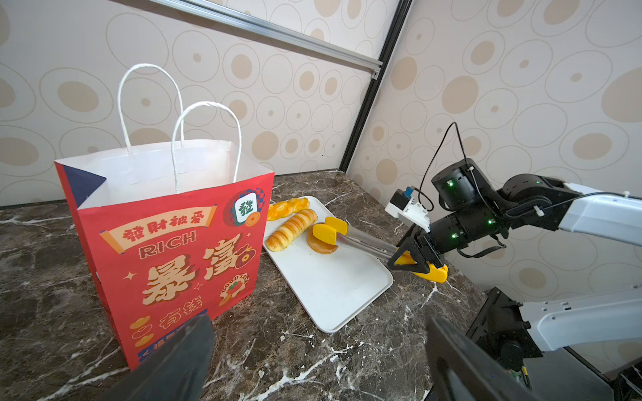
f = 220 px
Estimate the camera's range to the red paper bag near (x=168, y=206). Answer: 22.2 cm
Where is the red paper bag left-right relative to the gripper fingers, and how far? Answer: left: 14.8 cm
